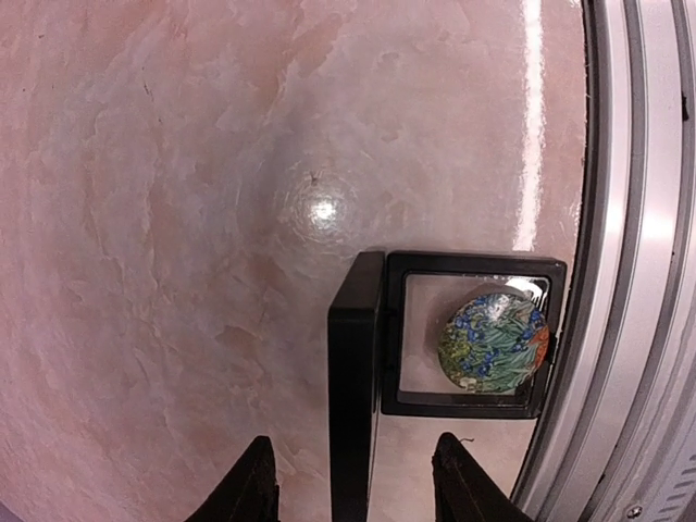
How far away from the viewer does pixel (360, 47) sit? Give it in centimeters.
About 13.4 centimeters.

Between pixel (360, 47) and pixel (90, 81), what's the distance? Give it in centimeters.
About 14.6 centimeters.

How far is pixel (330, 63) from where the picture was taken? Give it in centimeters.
About 13.7 centimeters.

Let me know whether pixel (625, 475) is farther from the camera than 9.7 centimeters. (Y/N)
Y.

